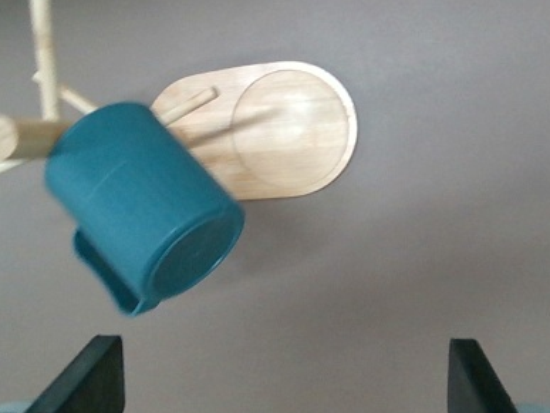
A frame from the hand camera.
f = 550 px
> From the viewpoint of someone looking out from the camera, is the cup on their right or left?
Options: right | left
left
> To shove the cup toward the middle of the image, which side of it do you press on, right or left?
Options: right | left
left
